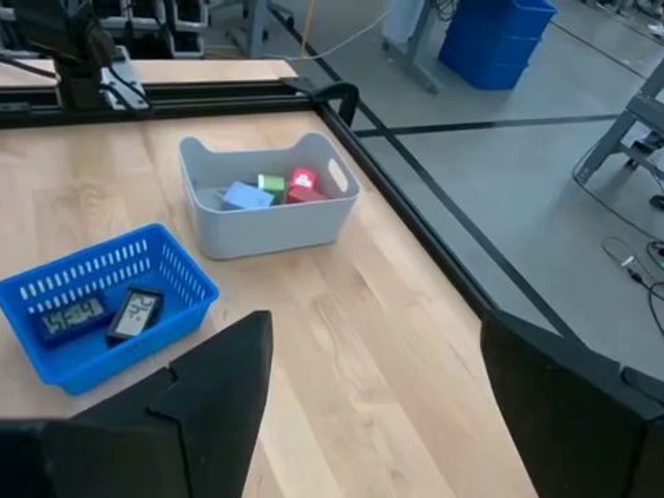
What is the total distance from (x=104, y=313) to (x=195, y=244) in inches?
5.31

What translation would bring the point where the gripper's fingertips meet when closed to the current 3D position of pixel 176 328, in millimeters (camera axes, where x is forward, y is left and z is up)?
(296, 153, -54)

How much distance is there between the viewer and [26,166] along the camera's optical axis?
547mm

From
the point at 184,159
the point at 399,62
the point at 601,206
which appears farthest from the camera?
the point at 399,62

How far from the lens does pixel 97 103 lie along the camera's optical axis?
626 millimetres

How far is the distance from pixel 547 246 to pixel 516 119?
1314 mm

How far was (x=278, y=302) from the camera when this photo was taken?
0.50 m

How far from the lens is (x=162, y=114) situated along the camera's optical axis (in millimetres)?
673

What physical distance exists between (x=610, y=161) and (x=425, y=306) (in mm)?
3025

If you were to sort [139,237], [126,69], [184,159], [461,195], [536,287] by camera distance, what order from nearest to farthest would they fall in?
[139,237]
[184,159]
[126,69]
[536,287]
[461,195]

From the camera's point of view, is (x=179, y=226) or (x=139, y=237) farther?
(x=179, y=226)

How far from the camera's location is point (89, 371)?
1.137 feet

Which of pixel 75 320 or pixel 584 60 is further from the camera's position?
pixel 584 60

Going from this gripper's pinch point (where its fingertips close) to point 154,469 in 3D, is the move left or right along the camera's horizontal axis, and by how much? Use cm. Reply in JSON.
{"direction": "left", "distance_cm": 3.1}

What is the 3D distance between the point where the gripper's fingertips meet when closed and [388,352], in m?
0.39

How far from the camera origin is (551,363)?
0.08 m

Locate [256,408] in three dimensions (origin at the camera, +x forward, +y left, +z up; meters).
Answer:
(0.090, 0.015, -0.032)

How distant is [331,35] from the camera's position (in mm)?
3317

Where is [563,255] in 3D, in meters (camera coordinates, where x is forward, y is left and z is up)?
(2.096, -1.098, -0.030)

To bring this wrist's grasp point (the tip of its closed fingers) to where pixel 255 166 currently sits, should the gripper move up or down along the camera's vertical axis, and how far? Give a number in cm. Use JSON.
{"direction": "up", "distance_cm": 12.8}

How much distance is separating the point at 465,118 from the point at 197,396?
3082 millimetres

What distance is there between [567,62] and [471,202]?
9.694ft

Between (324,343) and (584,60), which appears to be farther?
(584,60)

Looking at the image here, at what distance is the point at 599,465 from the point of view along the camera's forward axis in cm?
6.5

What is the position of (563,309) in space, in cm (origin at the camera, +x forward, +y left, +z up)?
(183.3, -96.1, -25.0)

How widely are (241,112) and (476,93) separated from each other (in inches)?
113.39

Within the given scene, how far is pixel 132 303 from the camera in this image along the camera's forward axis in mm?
436
